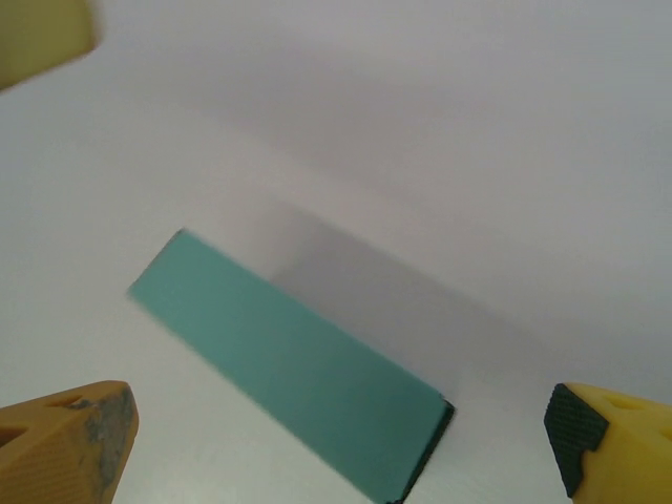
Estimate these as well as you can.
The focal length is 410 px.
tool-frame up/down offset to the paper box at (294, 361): Down 40mm
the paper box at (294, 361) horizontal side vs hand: Left
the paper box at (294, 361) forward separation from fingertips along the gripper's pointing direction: 61mm
